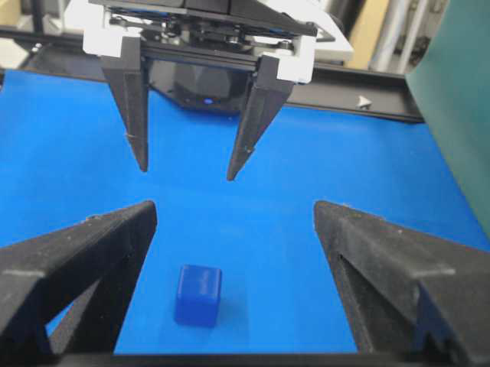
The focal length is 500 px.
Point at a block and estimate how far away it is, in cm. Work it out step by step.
Position in the image: (197, 294)
Edge pixels: (177, 294), (220, 298)
Span in pixels = sqrt((220 - 177)**2 + (298 - 294)**2) = 43 px
Physical span ~ 3.7 cm
Depth = focal length * physical span / span in pixels = 500 * 3.7 / 43 = 43.0 cm
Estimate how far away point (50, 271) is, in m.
0.090
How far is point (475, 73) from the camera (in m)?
0.732
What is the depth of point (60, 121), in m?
0.673
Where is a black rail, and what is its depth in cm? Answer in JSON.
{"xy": [329, 96], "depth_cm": 86.2}
